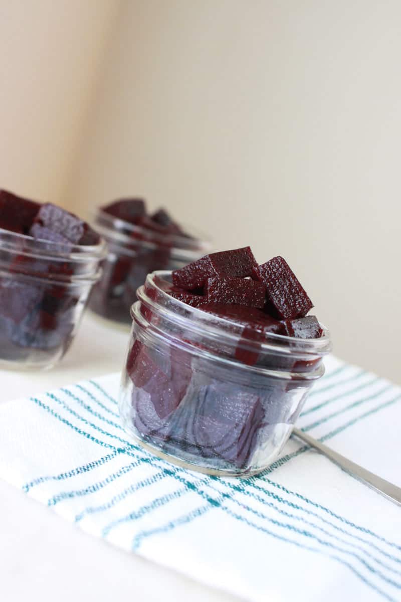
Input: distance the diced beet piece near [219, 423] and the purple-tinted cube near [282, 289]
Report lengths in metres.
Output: about 0.057 m
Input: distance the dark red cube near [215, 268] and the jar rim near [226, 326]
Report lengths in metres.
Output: about 0.028 m
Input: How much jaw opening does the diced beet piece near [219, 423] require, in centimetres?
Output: about 2.8 cm
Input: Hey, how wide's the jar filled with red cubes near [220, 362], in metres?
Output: about 0.067 m
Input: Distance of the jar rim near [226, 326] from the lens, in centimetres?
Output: about 35.4 cm
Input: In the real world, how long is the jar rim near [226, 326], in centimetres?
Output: about 6.8 cm
